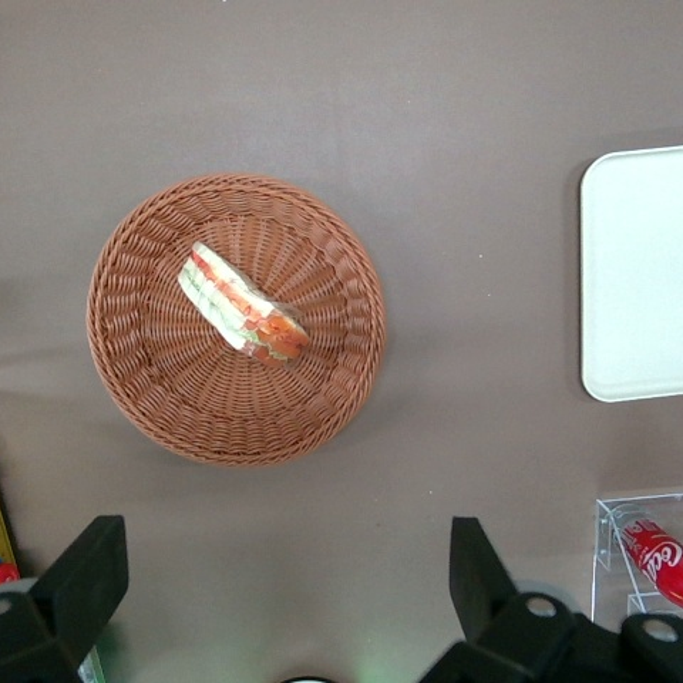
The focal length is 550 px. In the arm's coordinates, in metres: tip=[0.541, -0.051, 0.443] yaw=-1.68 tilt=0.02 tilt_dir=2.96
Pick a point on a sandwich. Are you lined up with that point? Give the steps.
Sandwich: pixel (244, 305)
Spot straight below the gripper: (320, 322)
Gap right in the picture ≈ -0.065 m
Gap up in the picture ≈ 0.029 m
Picture right, in the arm's axes = (cos(yaw), sin(yaw)) = (cos(-1.68), sin(-1.68)) = (-0.109, -0.994)
Picture up, in the arm's axes = (-sin(yaw), cos(yaw)) = (0.994, -0.109)
Move = gap right * picture right + gap up * picture up = -0.065 * (-0.109, -0.994) + 0.029 * (0.994, -0.109) = (0.036, 0.061) m
Goal = tip + move = (0.541, -0.051) + (0.036, 0.061) = (0.577, 0.010) m
Length of the move = sqrt(0.036^2 + 0.061^2) = 0.071 m
Lined up (within 0.02 m)? 0.071 >= 0.02, so no
